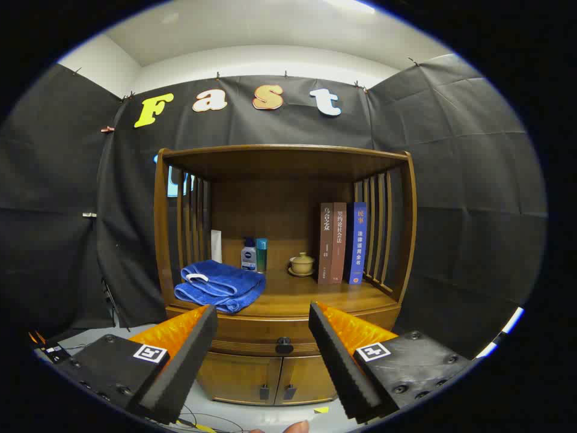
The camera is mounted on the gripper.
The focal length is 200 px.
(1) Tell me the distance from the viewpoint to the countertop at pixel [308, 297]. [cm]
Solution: 45.3 centimeters, roughly.
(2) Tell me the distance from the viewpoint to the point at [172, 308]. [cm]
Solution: 33.1 centimeters, roughly.
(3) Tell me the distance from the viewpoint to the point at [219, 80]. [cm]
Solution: 108.1 centimeters, roughly.
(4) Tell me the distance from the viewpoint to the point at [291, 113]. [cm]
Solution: 113.3 centimeters, roughly.
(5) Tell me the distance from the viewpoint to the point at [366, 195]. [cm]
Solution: 60.7 centimeters, roughly.
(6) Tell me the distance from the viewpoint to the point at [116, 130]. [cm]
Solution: 88.6 centimeters, roughly.
